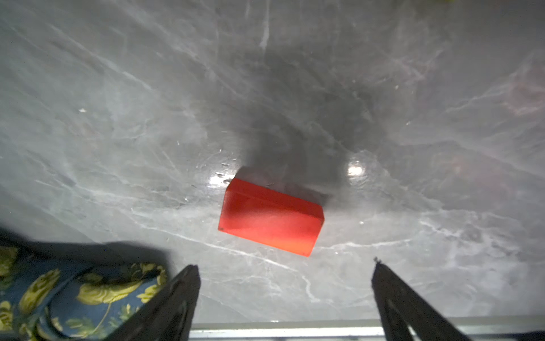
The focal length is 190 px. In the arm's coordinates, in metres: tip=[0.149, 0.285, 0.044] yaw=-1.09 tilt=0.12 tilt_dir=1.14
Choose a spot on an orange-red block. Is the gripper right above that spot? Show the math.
Orange-red block: pixel (267, 217)
Spot straight below the gripper: (283, 242)
Offset right in the image ≈ -0.010 m
Offset up in the image ≈ 0.016 m
Image right, in the arm's axes = (cos(yaw), sin(yaw)) = (cos(-1.09), sin(-1.09)) = (0.462, -0.887)
Image up, in the arm's axes = (-sin(yaw), cos(yaw)) = (0.887, 0.462)
Move = offset right × image right + offset up × image up = -0.010 × (0.462, -0.887) + 0.016 × (0.887, 0.462) = (0.010, 0.016) m
New position = tip + move = (0.149, 0.285) + (0.010, 0.016) = (0.159, 0.301) m
Distance to move = √(0.010² + 0.016²) = 0.019 m
Lined up (within 0.02 m)? 0.019 < 0.02, so yes
